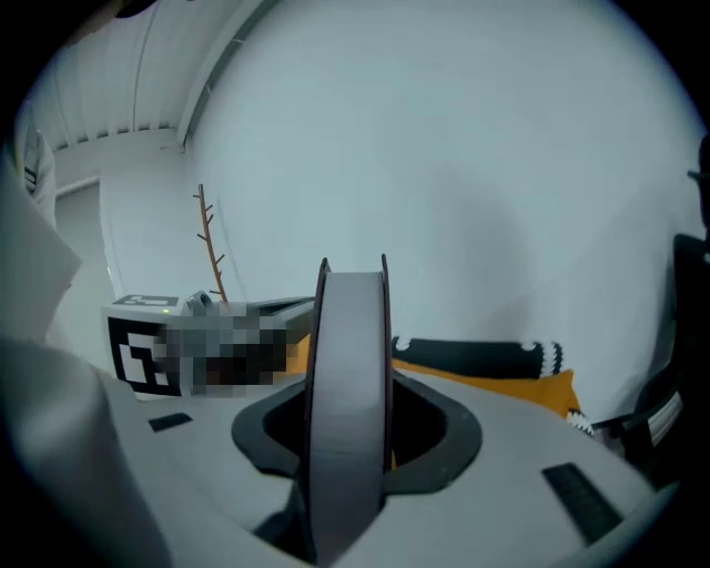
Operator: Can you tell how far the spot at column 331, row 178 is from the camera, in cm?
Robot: 53.2
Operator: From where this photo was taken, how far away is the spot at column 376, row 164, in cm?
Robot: 44.4
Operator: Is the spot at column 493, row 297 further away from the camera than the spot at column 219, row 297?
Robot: No.
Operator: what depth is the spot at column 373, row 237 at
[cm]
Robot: 54.1
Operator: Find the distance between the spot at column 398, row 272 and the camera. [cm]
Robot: 53.8
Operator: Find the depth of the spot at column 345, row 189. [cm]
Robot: 52.3
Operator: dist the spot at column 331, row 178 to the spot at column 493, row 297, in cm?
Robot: 65.3
